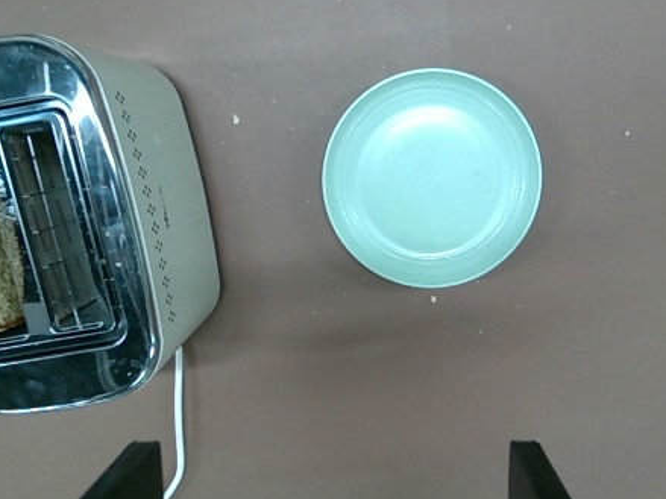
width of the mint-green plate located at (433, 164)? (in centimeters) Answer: 19.6
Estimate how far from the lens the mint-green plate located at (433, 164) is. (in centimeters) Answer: 54.4
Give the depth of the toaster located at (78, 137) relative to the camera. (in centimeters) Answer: 36.7
